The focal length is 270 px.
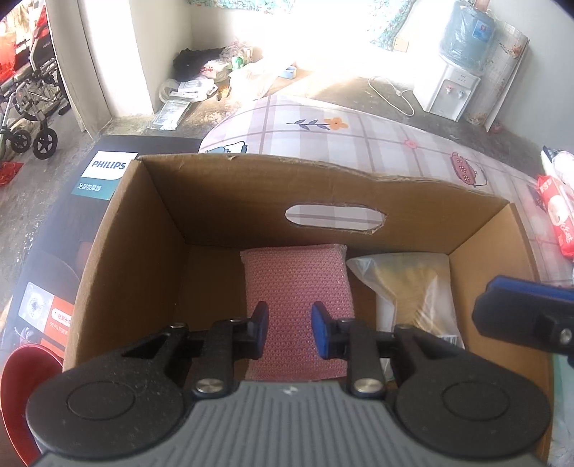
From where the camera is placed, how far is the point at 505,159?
4.030ft

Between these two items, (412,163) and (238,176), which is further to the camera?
(412,163)

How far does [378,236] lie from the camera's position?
0.220m

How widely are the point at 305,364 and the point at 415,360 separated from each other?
0.122 metres

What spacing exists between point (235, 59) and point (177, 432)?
153.4 centimetres

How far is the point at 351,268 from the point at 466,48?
1552 millimetres

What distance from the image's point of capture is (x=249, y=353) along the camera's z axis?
0.098m

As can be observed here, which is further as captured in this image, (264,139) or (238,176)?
(264,139)

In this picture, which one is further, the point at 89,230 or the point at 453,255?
the point at 89,230

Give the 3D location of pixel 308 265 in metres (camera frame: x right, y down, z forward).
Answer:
(0.015, 0.016, 0.212)

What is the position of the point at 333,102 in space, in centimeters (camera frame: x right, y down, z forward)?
(23.0, -74.1, 123.4)

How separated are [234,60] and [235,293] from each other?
1.400 metres

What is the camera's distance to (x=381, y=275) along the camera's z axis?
0.705 feet

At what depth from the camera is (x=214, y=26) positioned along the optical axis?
115.7 cm

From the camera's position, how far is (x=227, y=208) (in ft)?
0.646

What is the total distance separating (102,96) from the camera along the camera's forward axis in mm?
964

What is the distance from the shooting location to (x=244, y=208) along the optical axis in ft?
0.643

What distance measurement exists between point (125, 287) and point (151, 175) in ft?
0.253

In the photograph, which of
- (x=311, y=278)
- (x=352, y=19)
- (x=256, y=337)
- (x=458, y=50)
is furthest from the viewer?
(x=352, y=19)

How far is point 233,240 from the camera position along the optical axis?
23.4 cm

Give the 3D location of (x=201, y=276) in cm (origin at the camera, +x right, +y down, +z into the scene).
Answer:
(-8.0, 2.9, 23.6)

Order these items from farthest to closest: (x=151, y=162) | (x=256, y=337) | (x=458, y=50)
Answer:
(x=458, y=50), (x=151, y=162), (x=256, y=337)

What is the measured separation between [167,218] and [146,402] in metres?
0.170
